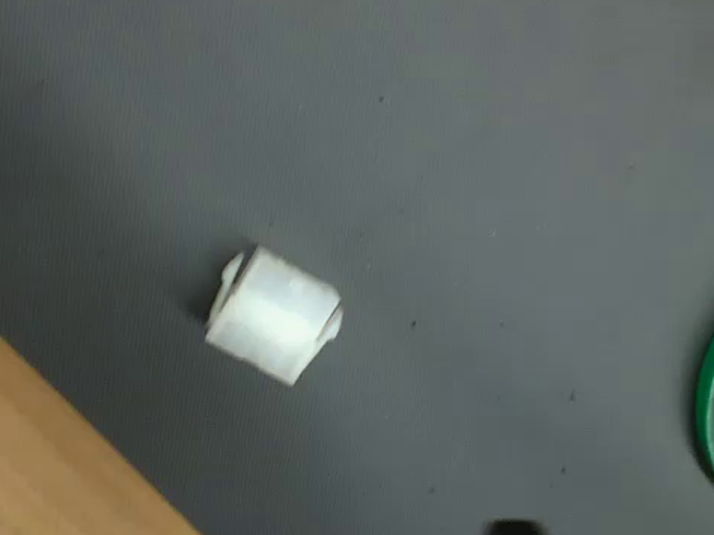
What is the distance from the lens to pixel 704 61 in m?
0.226

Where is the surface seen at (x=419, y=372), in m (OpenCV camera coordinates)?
(0.016, 0.027, 0.239)

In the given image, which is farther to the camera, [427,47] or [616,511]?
[616,511]

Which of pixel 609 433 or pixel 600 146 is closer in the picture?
pixel 600 146

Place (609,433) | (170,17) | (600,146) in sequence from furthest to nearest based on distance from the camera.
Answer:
(609,433)
(600,146)
(170,17)

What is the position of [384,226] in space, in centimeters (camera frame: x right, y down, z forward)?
(0.7, -1.0, 22.7)

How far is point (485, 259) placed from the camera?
23.3cm

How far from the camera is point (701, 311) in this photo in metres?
0.244

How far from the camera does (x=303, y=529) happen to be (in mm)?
248

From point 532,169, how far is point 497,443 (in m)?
0.074

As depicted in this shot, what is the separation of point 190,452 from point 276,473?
0.023 m

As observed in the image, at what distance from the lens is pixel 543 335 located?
0.789 feet

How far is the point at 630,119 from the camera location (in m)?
0.227

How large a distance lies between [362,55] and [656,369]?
114 mm

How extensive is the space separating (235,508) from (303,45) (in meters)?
0.121

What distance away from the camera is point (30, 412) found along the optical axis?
0.229 metres

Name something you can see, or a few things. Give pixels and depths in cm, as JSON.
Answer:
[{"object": "white terminal", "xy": [274, 315], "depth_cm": 21.9}, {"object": "mat", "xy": [452, 65], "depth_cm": 21.8}]

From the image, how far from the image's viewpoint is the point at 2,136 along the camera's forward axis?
0.210 metres
